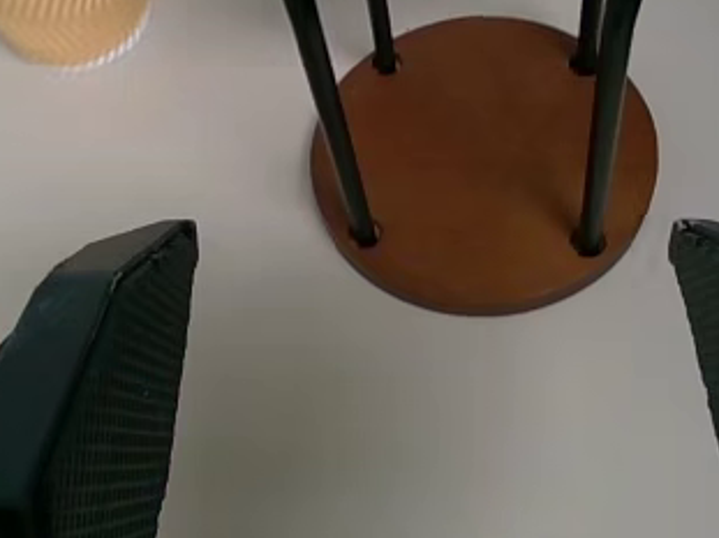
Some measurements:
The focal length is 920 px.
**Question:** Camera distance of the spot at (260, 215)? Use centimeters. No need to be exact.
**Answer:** 29 centimeters

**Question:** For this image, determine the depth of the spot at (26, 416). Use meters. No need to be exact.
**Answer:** 0.07 meters

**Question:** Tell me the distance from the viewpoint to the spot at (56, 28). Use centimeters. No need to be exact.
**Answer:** 30 centimeters

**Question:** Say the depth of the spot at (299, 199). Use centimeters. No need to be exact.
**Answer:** 29 centimeters

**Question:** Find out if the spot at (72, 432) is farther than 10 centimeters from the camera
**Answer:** No

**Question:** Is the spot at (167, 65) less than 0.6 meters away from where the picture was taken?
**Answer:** Yes

